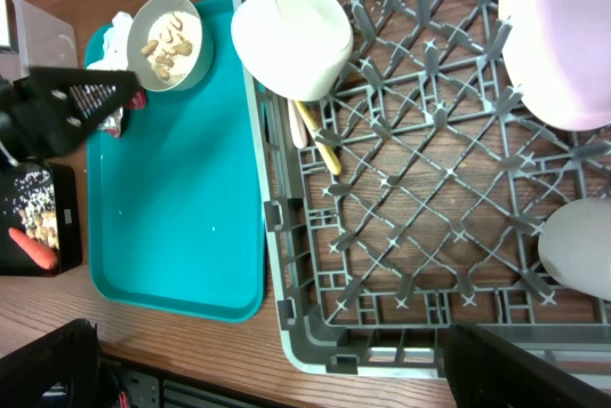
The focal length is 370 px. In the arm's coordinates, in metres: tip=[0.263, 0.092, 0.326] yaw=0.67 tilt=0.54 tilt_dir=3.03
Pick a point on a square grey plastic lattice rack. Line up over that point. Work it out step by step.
Square grey plastic lattice rack: at (402, 238)
Going straight down, the gripper lands at: (392, 220)
Error right in the picture ≈ 0.010 m
Error up in the picture ≈ -0.018 m
Picture right, in the arm's axes = (cos(yaw), sin(yaw)) = (cos(0.67), sin(0.67)) = (0.784, 0.621)
Picture up, in the arm's axes = (-sin(yaw), cos(yaw)) = (-0.621, 0.784)
Move = error right × picture right + error up × picture up = 0.010 × (0.784, 0.621) + (-0.018) × (-0.621, 0.784) = (0.019, -0.008) m
New position = tip + move = (0.263, 0.092) + (0.019, -0.008) = (0.282, 0.084) m
Length of the move = √(0.019² + (-0.008)²) = 0.021 m
Lined up before the move (within 0.02 m)? 0.021 ≥ 0.02, so no
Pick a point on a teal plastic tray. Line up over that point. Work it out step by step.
Teal plastic tray: at (176, 223)
Going straight down, the gripper lands at: (392, 220)
Error right in the picture ≈ -0.291 m
Error up in the picture ≈ -0.018 m
Picture right, in the arm's axes = (cos(yaw), sin(yaw)) = (cos(0.67), sin(0.67)) = (0.784, 0.621)
Picture up, in the arm's axes = (-sin(yaw), cos(yaw)) = (-0.621, 0.784)
Move = error right × picture right + error up × picture up = -0.291 × (0.784, 0.621) + (-0.018) × (-0.621, 0.784) = (-0.217, -0.195) m
New position = tip + move = (0.263, 0.092) + (-0.217, -0.195) = (0.046, -0.103) m
Length of the move = √((-0.217)² + (-0.195)²) = 0.292 m
Lined up before the move (within 0.02 m)? 0.292 ≥ 0.02, so no
